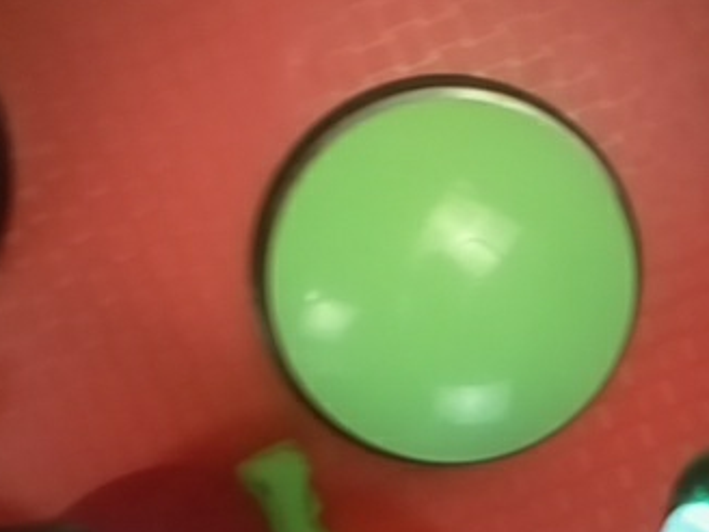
Operator: Which is further off, the point at [400, 470] or the point at [433, 448]?
Robot: point at [400, 470]
Operator: Which is further off, the point at [24, 232] or the point at [288, 466]?
Robot: point at [24, 232]
Operator: Which is further off, the point at [593, 446] or the point at [301, 262]?
Robot: point at [593, 446]
Operator: What is the depth value of the point at [664, 390], in millimetres? No need to be exact.
Robot: 161
Operator: Measure how far the point at [301, 262] and the point at [433, 448] are from each other. Answer in millimetres. No need to be exact.
Robot: 43
Operator: Calculate the distance from the point at [24, 232] to the point at [593, 446]. Answer in millimetres. No need to be exact.
Robot: 143
